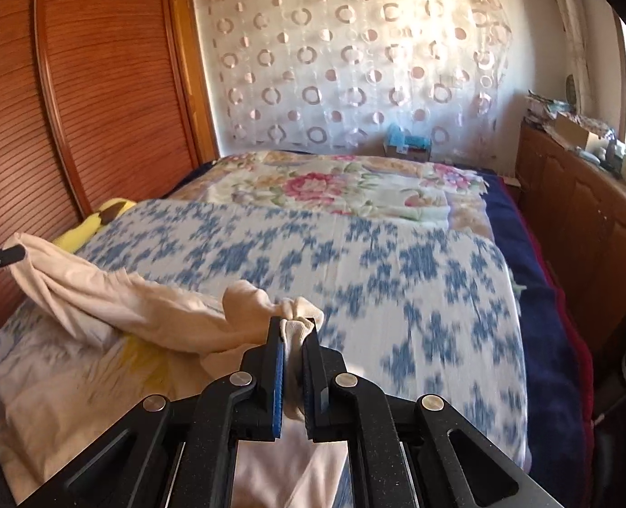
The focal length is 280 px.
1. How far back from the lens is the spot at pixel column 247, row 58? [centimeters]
174.0 cm
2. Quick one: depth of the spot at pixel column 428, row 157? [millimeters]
1632 mm
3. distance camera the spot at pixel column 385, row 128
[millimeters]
1855 mm
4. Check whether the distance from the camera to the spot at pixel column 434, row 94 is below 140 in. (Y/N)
Y
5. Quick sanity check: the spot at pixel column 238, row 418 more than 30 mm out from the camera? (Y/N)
Y
